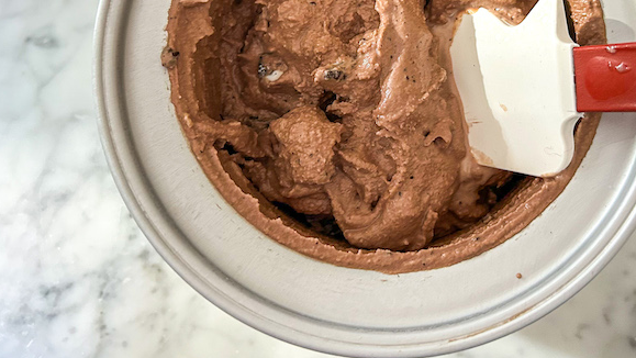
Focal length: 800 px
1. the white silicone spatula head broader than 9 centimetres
No
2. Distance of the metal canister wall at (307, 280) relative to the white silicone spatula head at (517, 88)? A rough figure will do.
10 centimetres
